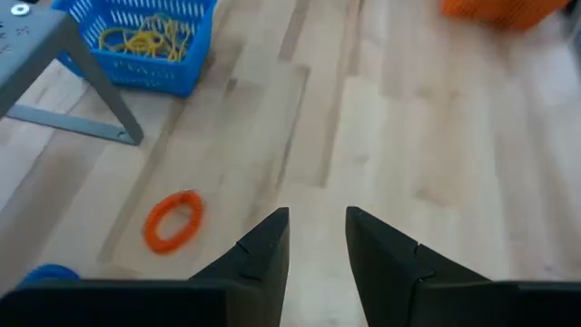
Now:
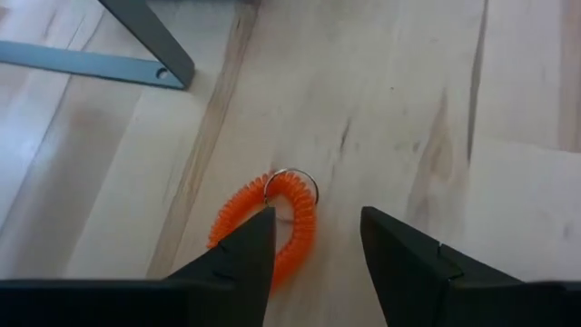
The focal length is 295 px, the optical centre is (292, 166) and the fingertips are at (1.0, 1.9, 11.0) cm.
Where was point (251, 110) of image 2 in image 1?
[173, 160]
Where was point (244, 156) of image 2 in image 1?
[167, 184]
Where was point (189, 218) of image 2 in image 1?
[130, 219]
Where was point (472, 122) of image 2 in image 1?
[282, 173]
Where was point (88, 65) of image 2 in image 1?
[69, 124]
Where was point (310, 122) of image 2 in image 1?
[205, 167]
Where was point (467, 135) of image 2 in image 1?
[279, 179]
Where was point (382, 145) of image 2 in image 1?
[240, 181]
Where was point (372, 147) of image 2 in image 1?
[235, 181]
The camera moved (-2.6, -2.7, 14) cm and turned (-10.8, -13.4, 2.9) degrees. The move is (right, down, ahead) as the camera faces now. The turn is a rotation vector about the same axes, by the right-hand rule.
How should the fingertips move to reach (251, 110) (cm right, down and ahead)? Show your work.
In image 1: (173, 160)
Lens distortion: small
Corrected for the turn = (173, 160) rotated by (10.8, 13.4, -2.9) degrees = (245, 110)
Shift in x = 245 - 251 = -6 px, too small to triangulate
Estimated depth ~ 15.3 cm
Right of the camera = (x - centre x) * depth / focal length = (251 - 292) * 15.3 / 295 = -2.1 cm
Down from the camera = (y - centre y) * depth / focal length = (110 - 166) * 15.3 / 295 = -2.9 cm
Offset = (right, down, depth) - fingertips = (-2.1, -2.9, 15.3) - (1.0, 1.9, 11.0) = (-3.1, -4.8, 4.3) cm
Between the fingers? no
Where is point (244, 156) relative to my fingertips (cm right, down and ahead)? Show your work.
In image 1: (167, 184)
Lens distortion: small
Corrected for the turn = (167, 184) rotated by (10.8, 13.4, -2.9) degrees = (242, 133)
Shift in y = 133 - 156 = -23 px
Pixels from centre = 133 - 166 = -33 px
Depth = (focal length * move down - pixels from centre * move ahead) / shift = (295 * (-2.7) - (-33) * 14) / (-23) = (-796.5 - (-462)) / (-23) = -334.5 / (-23) = 14.5 cm
Right of the camera = (x - centre x) * depth / focal length = (244 - 292) * 14.5 / 295 = -2.4 cm
Down from the camera = (y - centre y) * depth / focal length = (156 - 166) * 14.5 / 295 = -0.5 cm
Offset = (right, down, depth) - fingertips = (-2.4, -0.5, 14.5) - (1.0, 1.9, 11.0) = (-3.4, -2.4, 3.5) cm
Between the fingers? no
